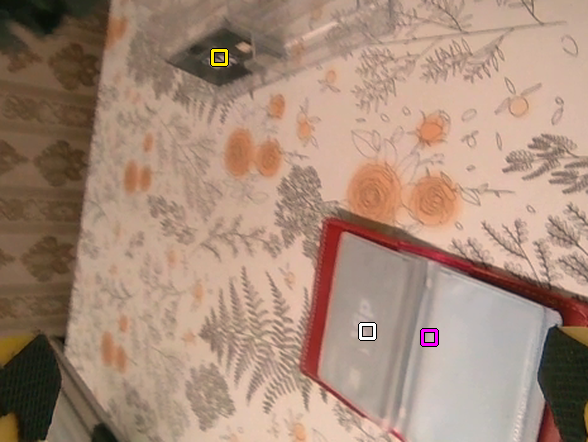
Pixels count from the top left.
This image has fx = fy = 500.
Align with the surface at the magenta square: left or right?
right
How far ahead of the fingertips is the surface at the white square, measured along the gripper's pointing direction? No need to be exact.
143 millimetres
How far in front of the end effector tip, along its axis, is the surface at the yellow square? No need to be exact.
312 millimetres
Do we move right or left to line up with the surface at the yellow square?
left
